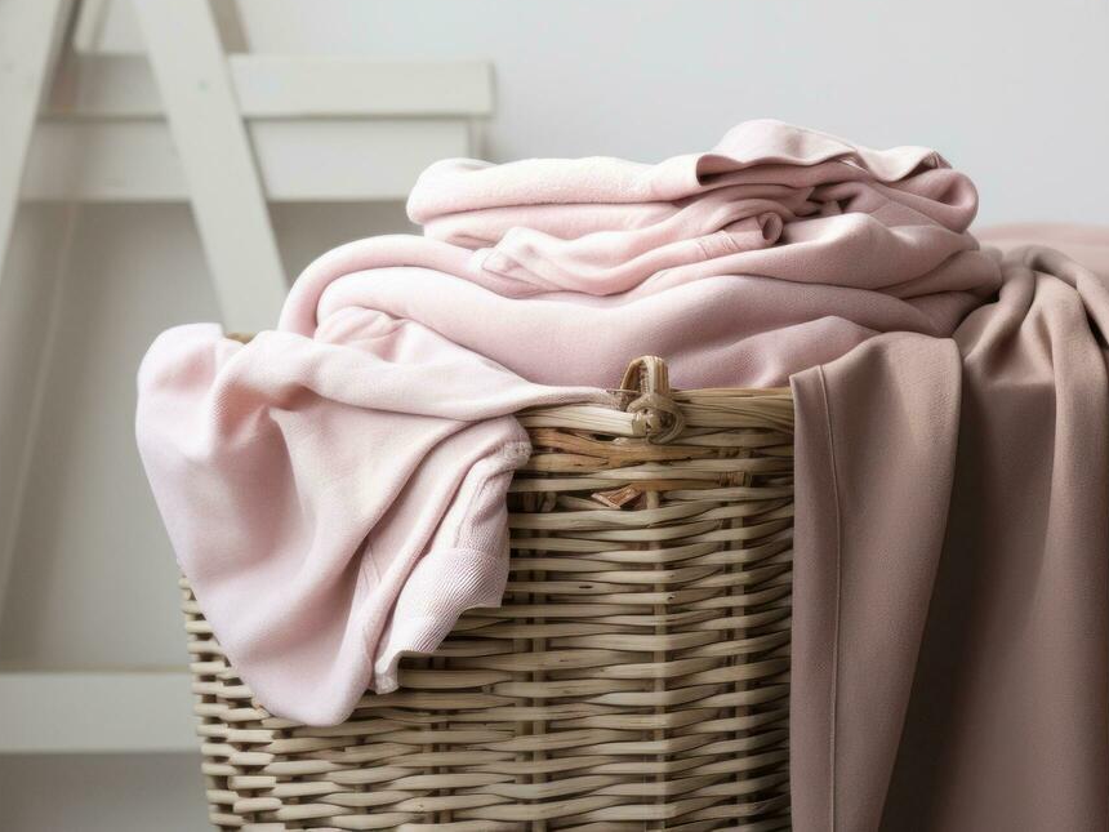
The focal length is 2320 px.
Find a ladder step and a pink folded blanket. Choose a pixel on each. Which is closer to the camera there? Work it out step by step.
Ladder step: at (136, 84), depth ≈ 210.0 cm
Pink folded blanket: at (486, 334), depth ≈ 135.3 cm
Depths: 135.3 < 210.0
Closer to the camera: pink folded blanket
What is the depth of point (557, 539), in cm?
129.2
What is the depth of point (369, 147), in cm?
206.0
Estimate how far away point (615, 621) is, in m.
1.294
